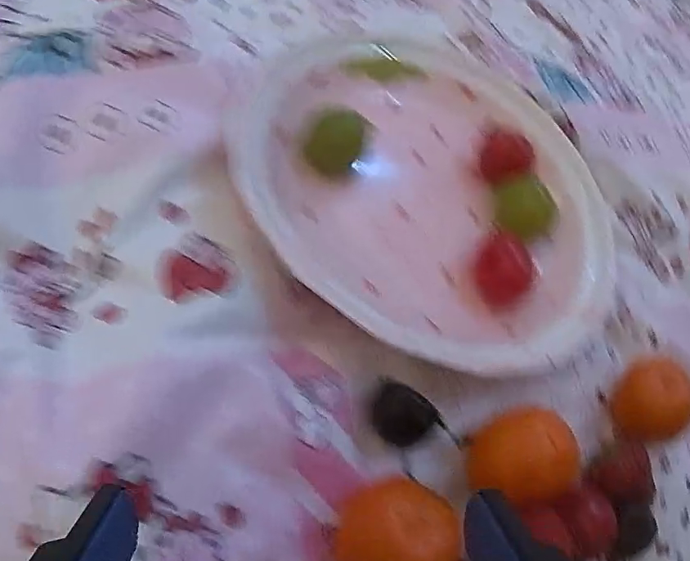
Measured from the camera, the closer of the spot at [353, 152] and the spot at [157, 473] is the spot at [157, 473].
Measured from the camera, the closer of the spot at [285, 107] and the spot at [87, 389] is the spot at [87, 389].
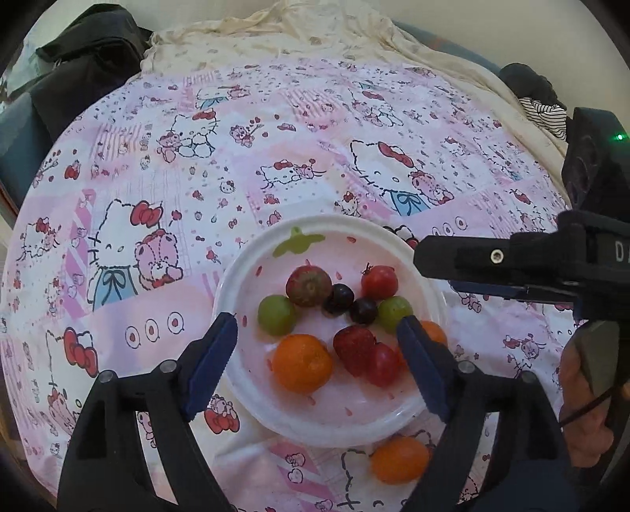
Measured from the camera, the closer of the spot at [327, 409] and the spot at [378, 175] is the spot at [327, 409].
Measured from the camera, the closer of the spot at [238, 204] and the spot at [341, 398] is the spot at [341, 398].
